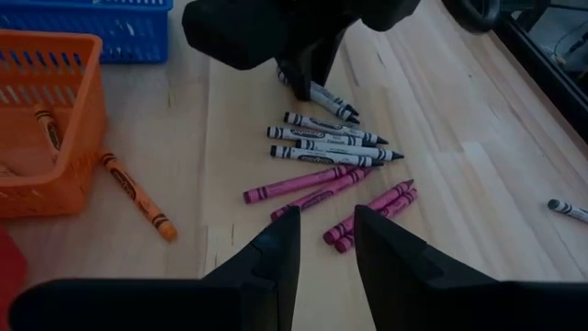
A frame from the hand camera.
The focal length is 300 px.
Prompt: In a per-half count of items, which half's total, right or left, does the orange tray at pixel <45, 119> not add to? Answer in JSON.
Response: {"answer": "right"}

Prompt: Where would you grab the orange crayon at pixel <139, 199>, its left or right side, to pull it out toward the nearest side edge of the image? Answer in JSON.
Response: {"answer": "left"}

